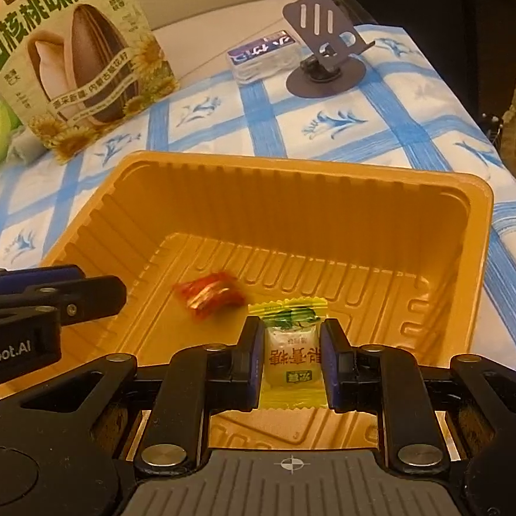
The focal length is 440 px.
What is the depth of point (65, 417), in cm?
6.2
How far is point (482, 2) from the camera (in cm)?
219.3
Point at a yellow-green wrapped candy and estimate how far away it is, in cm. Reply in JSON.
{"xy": [290, 346], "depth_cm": 12.8}
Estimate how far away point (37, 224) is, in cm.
43.2
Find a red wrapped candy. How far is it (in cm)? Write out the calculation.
Pixel: (208, 293)
Opposite edges: (182, 301), (242, 286)
Apparent size = sqrt((242 - 182)**2 + (301 - 286)**2) = 62 px
Actual size ~ 4.1 cm
Distance from the camera = focal length * actual size / apparent size = 440 * 4.1 / 62 = 29.1 cm
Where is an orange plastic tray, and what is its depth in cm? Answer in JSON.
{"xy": [480, 194], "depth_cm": 21.7}
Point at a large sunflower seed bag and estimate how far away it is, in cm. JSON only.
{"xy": [71, 54], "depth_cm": 43.5}
